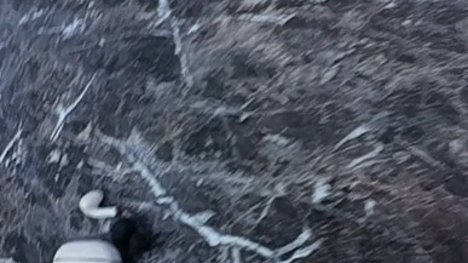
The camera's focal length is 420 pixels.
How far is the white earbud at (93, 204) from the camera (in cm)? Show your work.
Real size ≈ 2.3 cm
Endpoints: (84, 194), (106, 218)
Apparent size = √((106 - 84)² + (218 - 194)²) = 33 px
Distance = focal length × real size / apparent size = 420 × 2.3 / 33 = 29.3 cm
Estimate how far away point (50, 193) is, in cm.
31.1
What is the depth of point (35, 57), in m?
0.406
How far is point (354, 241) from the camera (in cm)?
22.3
